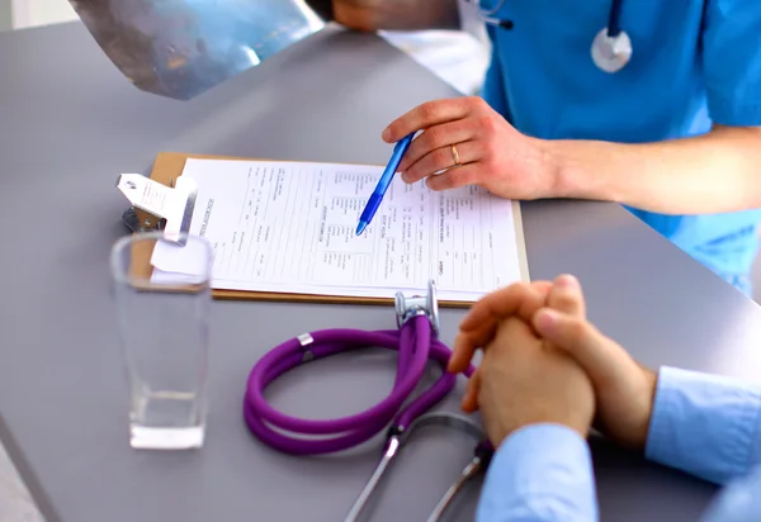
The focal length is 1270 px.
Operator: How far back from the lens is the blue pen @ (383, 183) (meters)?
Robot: Depth: 0.972 meters.
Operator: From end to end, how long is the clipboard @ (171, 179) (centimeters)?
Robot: Roughly 32.8 centimeters.
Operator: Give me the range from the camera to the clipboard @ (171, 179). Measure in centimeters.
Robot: That's 101.3 centimeters.
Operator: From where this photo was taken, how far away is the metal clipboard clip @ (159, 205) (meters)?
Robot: 0.958 meters or so.
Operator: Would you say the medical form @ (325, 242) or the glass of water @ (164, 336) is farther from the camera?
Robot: The medical form is the farther one.
